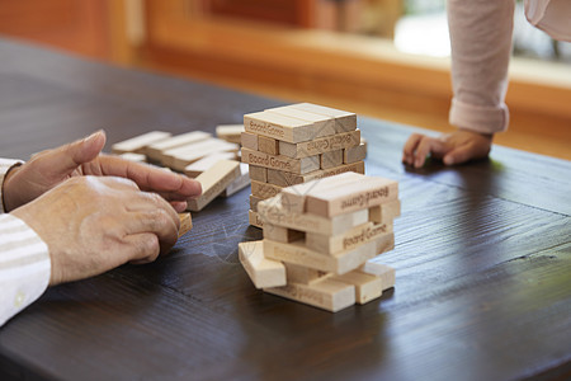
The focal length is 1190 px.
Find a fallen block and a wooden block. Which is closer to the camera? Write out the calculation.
Fallen block: at (215, 183), depth ≈ 87.6 cm
Wooden block: at (319, 258), depth ≈ 69.5 cm
Depths: 69.5 < 87.6
Closer: wooden block
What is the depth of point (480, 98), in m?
1.043
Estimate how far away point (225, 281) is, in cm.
74.6
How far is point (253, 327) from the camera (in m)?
0.686
